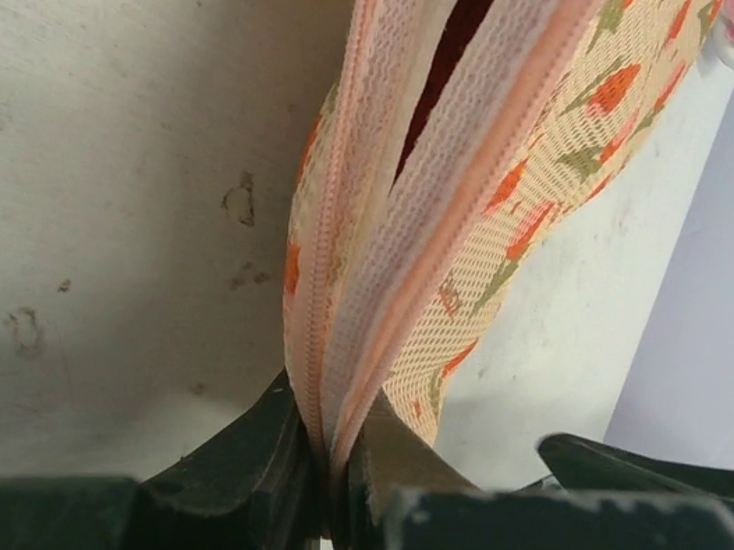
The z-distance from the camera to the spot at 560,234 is 14.1 inches.
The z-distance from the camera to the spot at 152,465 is 6.1 inches.
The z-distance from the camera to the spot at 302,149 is 6.6 inches.
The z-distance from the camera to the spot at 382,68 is 3.7 inches.
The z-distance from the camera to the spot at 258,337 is 6.9 inches.
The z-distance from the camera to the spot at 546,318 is 15.0 inches.
